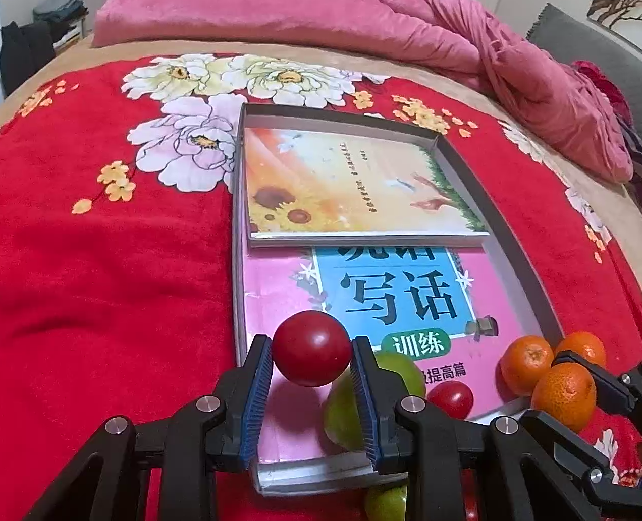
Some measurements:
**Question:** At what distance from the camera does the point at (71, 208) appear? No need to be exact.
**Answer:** 17 centimeters

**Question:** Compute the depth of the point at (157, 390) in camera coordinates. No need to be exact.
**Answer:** 14 centimeters

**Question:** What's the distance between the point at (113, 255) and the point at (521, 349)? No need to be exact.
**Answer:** 27 centimeters

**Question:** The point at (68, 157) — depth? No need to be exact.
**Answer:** 20 centimeters

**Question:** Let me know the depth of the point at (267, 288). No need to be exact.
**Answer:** 19 centimeters

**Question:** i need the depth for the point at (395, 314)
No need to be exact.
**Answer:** 19 centimeters

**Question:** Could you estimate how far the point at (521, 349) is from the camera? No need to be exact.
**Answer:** 17 centimeters

